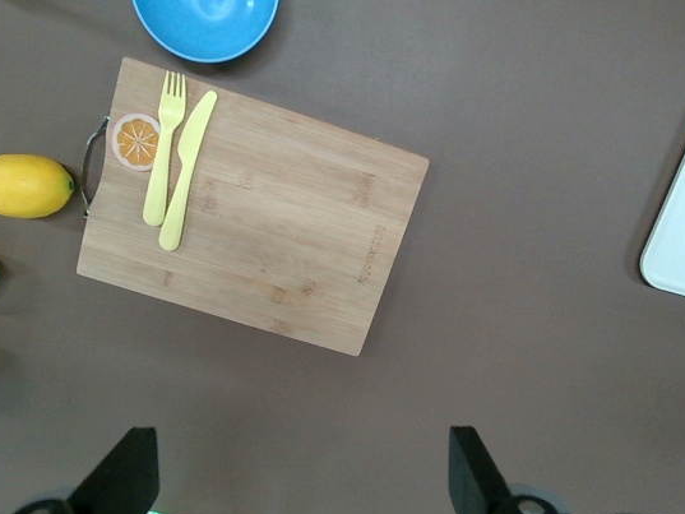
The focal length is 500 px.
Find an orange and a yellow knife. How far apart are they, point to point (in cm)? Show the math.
Orange: pixel (134, 135), depth ≈ 50.0 cm
Yellow knife: pixel (191, 139), depth ≈ 50.4 cm
Gap across the image ≈ 5.8 cm
Depth gap = 50.4 - 50.0 = 0.4 cm
Straight-line distance = √(gap across the image² + depth gap²) = √(5.8² + 0.4²) = 5.8 cm
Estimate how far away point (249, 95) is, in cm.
51.0
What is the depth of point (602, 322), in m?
0.580
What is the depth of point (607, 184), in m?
0.544
